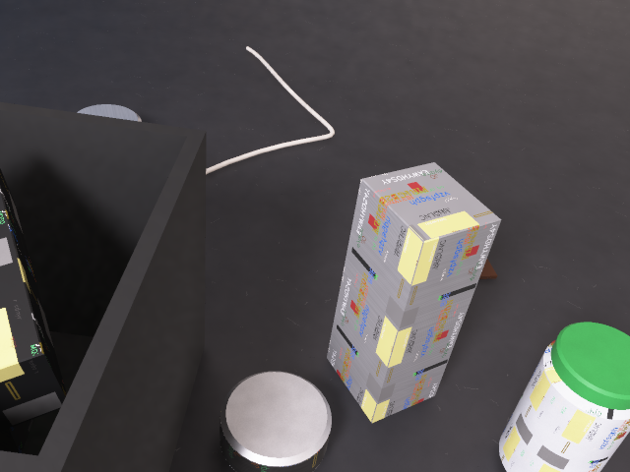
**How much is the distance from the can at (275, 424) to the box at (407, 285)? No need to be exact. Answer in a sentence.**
I get 15 cm.

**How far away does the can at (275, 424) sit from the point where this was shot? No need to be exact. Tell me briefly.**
Roughly 48 cm.

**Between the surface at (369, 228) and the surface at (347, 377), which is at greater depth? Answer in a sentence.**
The surface at (347, 377) sits farther back.

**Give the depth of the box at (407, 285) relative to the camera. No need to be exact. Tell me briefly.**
About 43 cm.

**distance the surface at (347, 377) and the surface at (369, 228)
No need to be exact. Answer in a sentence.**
The distance is about 15 cm.

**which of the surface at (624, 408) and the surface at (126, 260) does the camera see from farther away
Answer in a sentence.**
My answer is the surface at (126, 260).

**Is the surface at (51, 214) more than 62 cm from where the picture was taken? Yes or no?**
no

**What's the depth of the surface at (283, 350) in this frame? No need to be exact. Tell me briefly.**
58 cm from the camera.

